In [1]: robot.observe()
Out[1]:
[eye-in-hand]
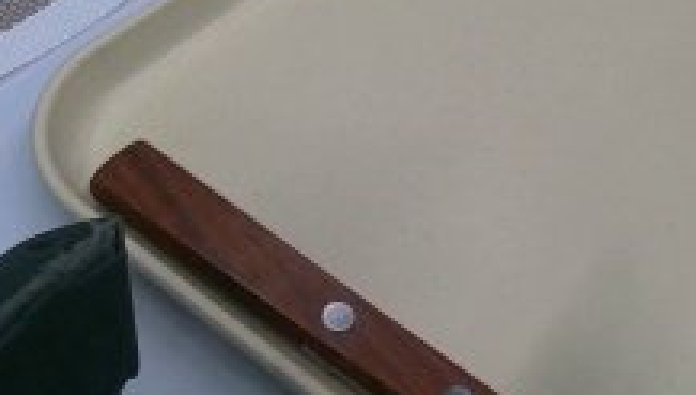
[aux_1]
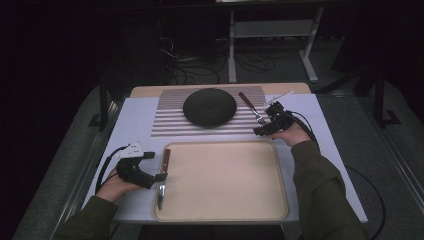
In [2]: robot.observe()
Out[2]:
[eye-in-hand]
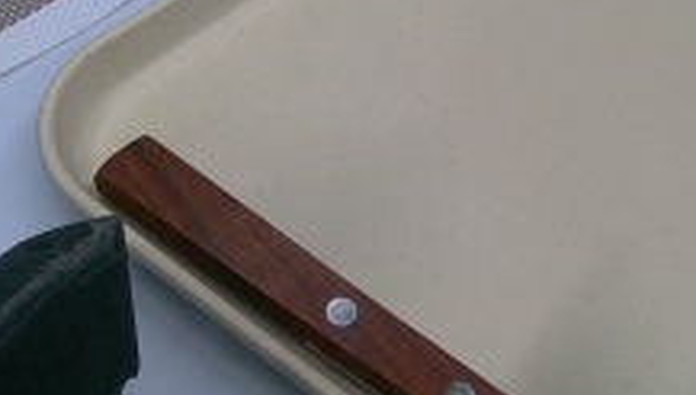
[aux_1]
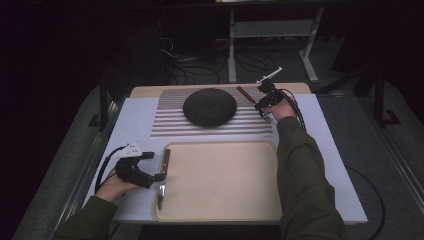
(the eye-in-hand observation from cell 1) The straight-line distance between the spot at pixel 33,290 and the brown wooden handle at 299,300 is 0.07 m.
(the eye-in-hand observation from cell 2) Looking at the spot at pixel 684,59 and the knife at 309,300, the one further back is the spot at pixel 684,59.
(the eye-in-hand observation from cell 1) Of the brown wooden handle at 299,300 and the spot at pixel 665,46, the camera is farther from the spot at pixel 665,46.
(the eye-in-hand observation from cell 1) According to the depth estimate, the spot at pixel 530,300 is 0.15 m from the camera.
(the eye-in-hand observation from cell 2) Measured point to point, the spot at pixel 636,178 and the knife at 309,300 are 0.09 m apart.
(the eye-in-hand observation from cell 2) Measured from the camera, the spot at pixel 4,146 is 0.17 m away.
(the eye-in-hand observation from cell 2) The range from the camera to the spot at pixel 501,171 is 0.17 m.
